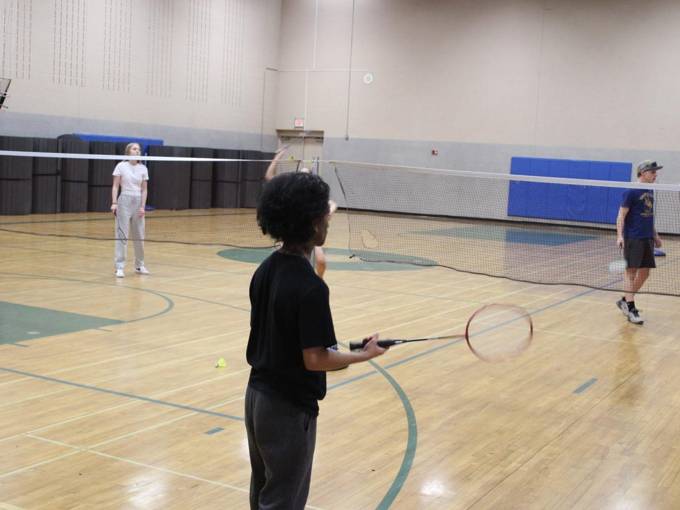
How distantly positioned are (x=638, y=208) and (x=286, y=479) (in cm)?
835

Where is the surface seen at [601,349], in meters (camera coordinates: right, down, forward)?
(2.91, 1.05, 8.50)

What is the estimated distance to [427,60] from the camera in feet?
87.9

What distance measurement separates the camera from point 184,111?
83.7 ft

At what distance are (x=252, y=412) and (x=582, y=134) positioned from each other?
23.5 meters

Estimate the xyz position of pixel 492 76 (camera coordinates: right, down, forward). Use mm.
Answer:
(5131, -5999, 25776)

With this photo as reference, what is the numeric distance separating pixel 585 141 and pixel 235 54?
1230cm

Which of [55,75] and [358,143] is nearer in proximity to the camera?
[55,75]

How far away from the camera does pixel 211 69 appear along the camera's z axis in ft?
85.8

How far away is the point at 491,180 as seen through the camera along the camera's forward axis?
27523mm

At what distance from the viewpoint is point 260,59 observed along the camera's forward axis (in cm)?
2830

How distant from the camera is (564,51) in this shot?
80.9 ft

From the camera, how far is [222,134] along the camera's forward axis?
88.8 feet

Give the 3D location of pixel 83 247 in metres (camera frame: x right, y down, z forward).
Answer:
(-4.95, -0.15, 14.84)

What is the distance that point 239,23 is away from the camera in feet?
88.8

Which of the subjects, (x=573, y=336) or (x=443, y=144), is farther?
(x=443, y=144)

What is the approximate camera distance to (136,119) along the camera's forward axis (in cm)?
2386

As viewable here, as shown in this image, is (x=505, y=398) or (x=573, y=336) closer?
(x=505, y=398)

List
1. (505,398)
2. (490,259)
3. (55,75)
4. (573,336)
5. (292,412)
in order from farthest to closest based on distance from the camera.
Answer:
(55,75), (490,259), (573,336), (505,398), (292,412)

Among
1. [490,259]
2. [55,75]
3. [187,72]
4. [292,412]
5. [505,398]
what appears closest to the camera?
[292,412]

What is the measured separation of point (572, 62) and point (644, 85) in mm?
2358

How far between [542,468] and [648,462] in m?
0.79

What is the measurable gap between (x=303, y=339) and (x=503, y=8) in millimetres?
24806
